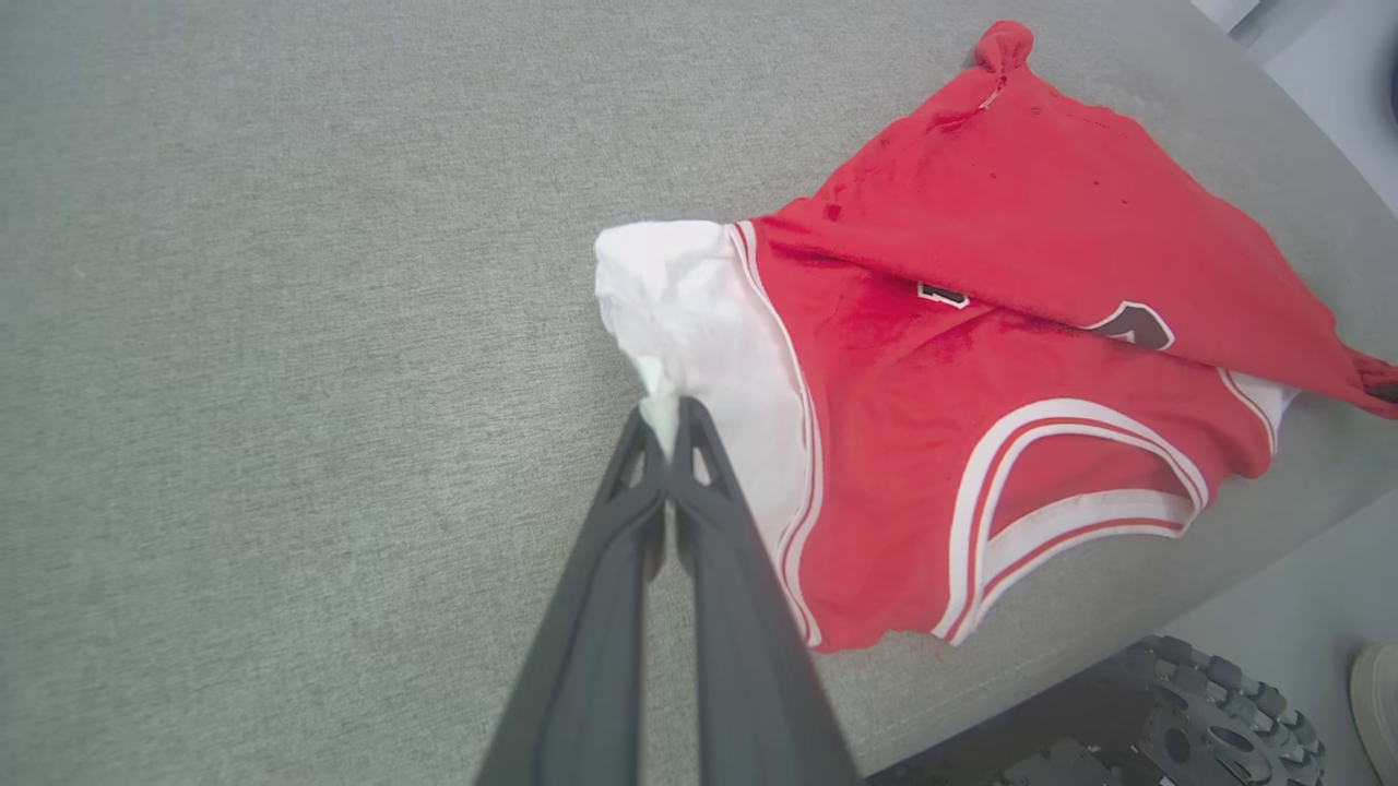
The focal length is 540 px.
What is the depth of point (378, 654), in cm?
17.1
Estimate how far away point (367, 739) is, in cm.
16.4
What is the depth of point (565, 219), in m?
0.237
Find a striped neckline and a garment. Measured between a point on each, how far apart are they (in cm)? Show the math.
Striped neckline: at (1080, 480), depth ≈ 23.9 cm
Garment: at (928, 436), depth ≈ 22.7 cm
Gap in the image plane ≈ 8.0 cm
Depth gap = 23.9 − 22.7 = 1.2 cm
Distance = √(gap in the image plane² + depth gap²) = √(8.0² + 1.2²) = 8.1 cm
